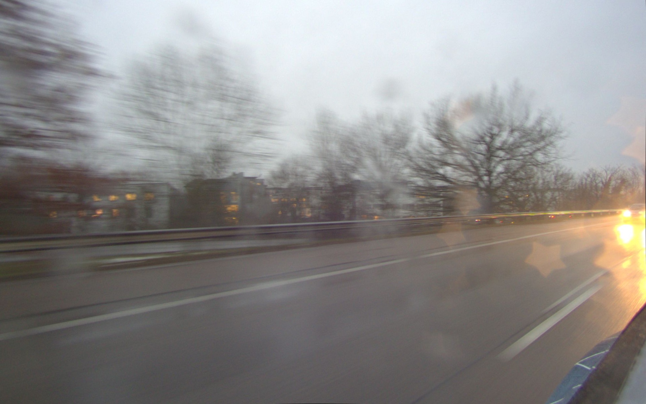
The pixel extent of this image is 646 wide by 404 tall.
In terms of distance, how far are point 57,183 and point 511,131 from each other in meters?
27.6

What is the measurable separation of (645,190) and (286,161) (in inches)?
3263

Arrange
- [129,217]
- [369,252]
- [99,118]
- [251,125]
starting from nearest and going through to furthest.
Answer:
[369,252], [99,118], [251,125], [129,217]

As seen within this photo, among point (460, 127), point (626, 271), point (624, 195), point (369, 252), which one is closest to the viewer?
point (626, 271)

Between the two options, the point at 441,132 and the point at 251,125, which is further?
the point at 441,132

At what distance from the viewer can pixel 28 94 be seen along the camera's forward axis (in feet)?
28.7

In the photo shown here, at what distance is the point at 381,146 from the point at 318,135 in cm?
852

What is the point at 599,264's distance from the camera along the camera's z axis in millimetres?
7824

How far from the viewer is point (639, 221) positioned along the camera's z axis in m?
25.1

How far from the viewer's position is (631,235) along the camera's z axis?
15119 mm

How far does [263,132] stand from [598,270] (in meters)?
12.9

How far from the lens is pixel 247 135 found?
16.5m

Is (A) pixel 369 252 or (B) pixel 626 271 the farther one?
(A) pixel 369 252

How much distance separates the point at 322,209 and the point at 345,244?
31.7ft

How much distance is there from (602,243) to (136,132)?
17.7 m

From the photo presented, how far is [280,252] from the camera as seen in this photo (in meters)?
9.62

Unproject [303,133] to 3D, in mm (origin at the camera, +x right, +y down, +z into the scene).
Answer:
(-987, -4018, 21489)

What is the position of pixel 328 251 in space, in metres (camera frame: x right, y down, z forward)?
(0.30, 1.51, 9.89)

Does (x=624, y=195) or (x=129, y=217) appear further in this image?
(x=624, y=195)

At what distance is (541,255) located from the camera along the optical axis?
9.21m

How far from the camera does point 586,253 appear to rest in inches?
379

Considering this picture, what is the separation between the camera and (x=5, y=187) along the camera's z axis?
32.9ft

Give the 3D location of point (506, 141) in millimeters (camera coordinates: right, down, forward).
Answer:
(14756, -4283, 26244)
